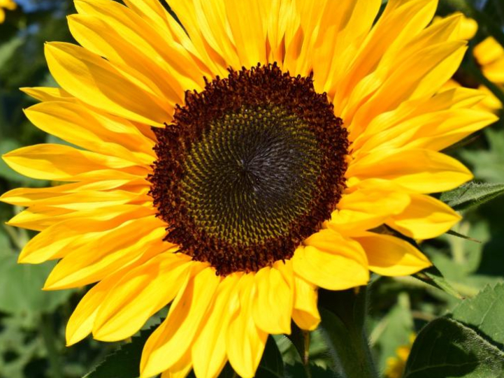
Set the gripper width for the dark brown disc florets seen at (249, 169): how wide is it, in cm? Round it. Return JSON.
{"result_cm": 8}
